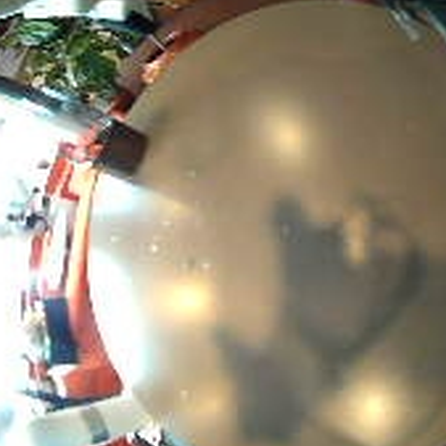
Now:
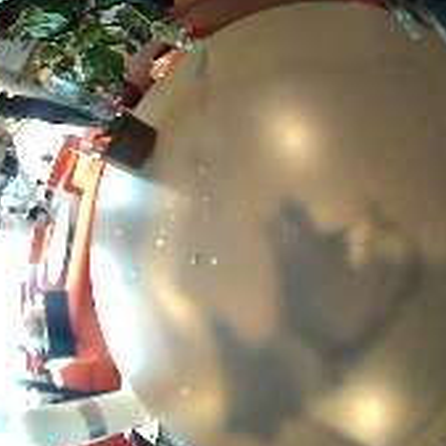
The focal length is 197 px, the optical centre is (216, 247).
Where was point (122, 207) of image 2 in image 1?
[118, 212]
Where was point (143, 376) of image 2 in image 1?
[144, 380]
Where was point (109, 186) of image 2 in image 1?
[104, 191]
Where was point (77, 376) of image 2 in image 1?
[80, 382]
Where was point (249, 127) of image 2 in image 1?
[242, 129]
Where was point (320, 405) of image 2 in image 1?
[321, 405]
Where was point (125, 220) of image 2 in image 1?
[121, 225]
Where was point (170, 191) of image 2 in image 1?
[166, 194]
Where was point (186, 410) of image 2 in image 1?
[187, 413]
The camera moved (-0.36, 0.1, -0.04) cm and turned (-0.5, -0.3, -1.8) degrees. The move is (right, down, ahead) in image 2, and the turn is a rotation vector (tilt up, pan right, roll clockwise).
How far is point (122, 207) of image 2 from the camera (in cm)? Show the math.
In image 1: (118, 212)
Lens distortion: too large to triangulate
Estimated depth: about 40.6 cm
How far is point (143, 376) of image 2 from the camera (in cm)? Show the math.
In image 1: (144, 380)
Lens distortion: too large to triangulate
Estimated depth: about 29.1 cm
